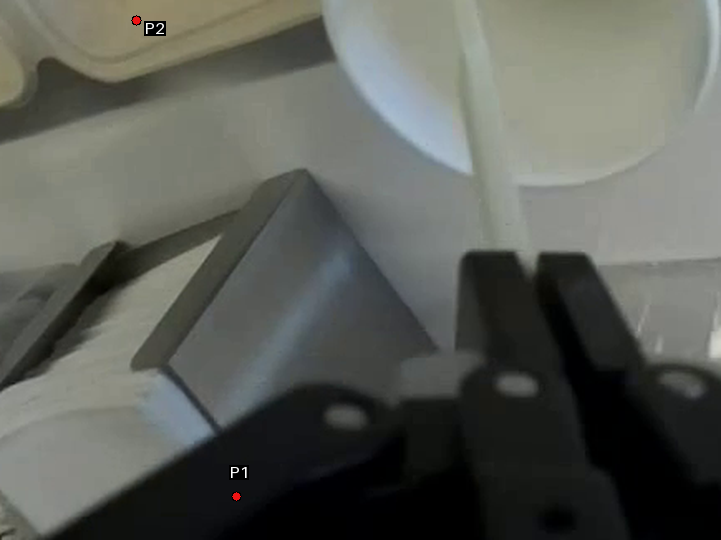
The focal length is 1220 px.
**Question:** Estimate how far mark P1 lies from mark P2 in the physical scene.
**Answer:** Just about 34.0 centimeters.

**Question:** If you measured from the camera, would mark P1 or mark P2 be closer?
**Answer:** Going with mark P1.

